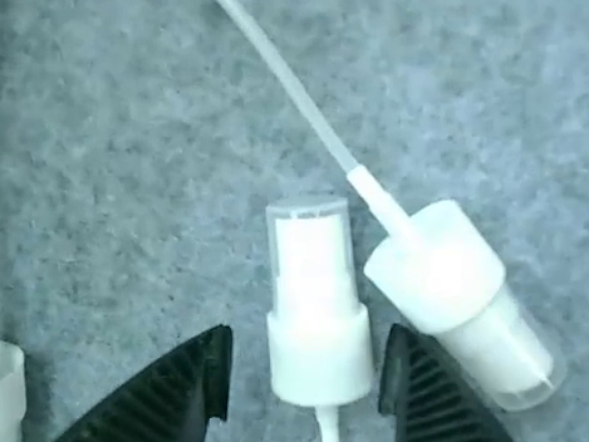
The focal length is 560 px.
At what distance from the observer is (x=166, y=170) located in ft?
0.426

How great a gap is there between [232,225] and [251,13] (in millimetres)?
46

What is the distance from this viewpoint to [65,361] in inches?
5.81

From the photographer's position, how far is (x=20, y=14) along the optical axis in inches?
4.96

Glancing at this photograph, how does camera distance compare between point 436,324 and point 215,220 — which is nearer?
point 436,324

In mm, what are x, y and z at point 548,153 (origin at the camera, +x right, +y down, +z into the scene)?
(51, -13, 116)

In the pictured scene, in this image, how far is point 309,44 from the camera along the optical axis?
0.118 m

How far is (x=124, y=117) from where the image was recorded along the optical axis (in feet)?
0.421

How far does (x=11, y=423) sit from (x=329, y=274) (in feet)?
0.305

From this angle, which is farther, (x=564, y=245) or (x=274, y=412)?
(x=274, y=412)

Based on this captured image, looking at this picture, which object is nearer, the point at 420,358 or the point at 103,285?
the point at 420,358

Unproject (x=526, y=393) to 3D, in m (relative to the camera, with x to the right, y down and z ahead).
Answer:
(0.047, 0.035, 0.115)

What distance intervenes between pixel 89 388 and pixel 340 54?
4.18 inches

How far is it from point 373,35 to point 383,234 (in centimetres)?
4.1

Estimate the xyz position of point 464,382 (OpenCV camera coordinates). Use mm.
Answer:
(32, 30, 107)

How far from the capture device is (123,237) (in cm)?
13.6

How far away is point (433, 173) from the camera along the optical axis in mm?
121

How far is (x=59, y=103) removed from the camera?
0.130 metres

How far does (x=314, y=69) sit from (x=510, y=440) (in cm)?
7.9

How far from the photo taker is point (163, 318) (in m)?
0.140

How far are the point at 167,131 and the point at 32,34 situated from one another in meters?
0.037
